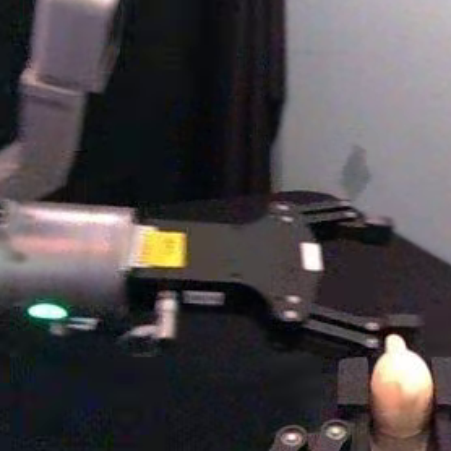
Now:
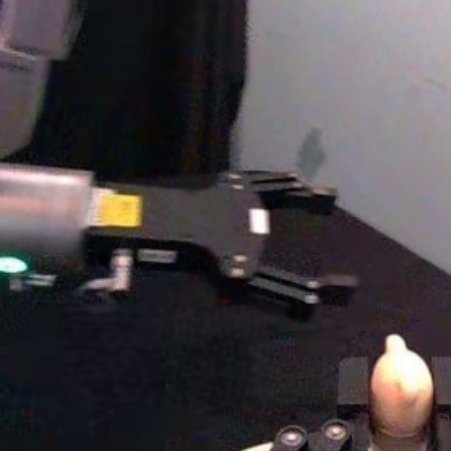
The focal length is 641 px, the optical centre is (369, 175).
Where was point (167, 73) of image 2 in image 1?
[207, 93]
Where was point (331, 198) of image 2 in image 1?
[387, 228]
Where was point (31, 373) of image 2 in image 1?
[76, 417]
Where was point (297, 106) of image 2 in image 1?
[340, 122]
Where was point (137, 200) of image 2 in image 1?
[181, 237]
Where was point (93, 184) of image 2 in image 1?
[134, 221]
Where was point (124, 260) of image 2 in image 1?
[169, 304]
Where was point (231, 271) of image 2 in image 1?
[284, 314]
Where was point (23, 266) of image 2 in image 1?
[63, 312]
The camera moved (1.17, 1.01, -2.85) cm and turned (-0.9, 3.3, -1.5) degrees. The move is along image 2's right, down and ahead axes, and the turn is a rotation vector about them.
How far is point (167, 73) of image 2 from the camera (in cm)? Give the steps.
Match in image 1: (207, 93)
Lens distortion: small
Corrected for the turn = (207, 93) rotated by (0.9, -3.3, 1.5) degrees = (169, 77)
Shift in y = 77 - 73 = 4 px, too small to triangulate
Depth by eye: about 97.7 cm
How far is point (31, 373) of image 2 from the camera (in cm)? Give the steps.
Match in image 1: (76, 417)
Lens distortion: small
Corrected for the turn = (76, 417) rotated by (0.9, -3.3, 1.5) degrees = (26, 404)
Shift in y = 404 - 373 = 31 px
Pixels from centre = 404 - 175 = 229 px
Depth = (focal length * move down - pixels from centre * move ahead) / shift = (641 * 1.01 - 229 * (-2.85)) / 31 = (647.41 - (-652.65)) / 31 = 1300.06 / 31 = 41.9 cm
